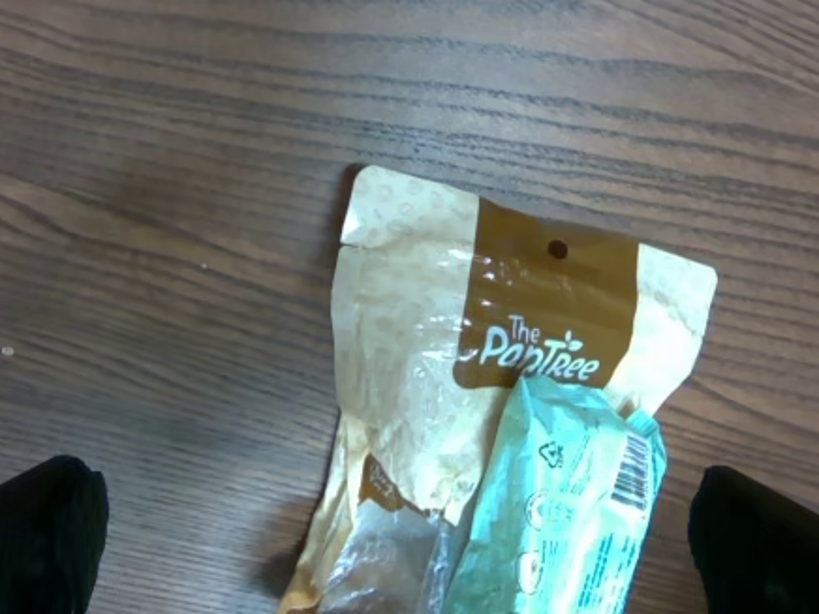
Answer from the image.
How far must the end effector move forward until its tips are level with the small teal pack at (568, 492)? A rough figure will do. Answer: About 3 inches.
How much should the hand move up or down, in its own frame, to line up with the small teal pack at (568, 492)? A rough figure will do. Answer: Down by 3 inches.
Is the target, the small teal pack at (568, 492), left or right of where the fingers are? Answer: Right.
